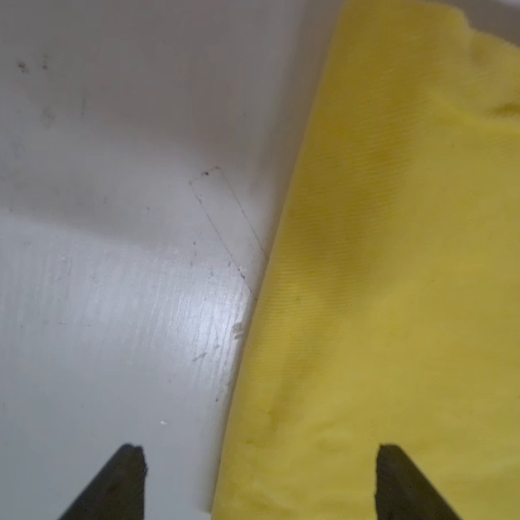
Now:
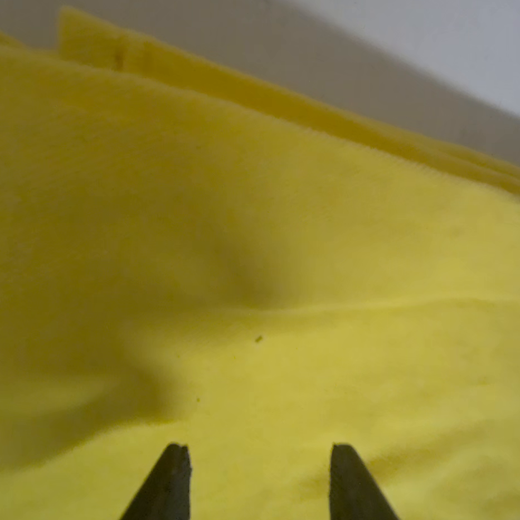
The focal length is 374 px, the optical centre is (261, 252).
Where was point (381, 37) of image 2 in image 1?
out of view
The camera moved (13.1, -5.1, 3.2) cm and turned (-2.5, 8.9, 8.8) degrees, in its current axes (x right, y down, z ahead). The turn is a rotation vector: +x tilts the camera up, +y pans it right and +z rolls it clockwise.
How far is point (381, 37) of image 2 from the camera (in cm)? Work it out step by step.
Match in image 1: out of view, so can't triangulate
Estimated depth: about 12.1 cm
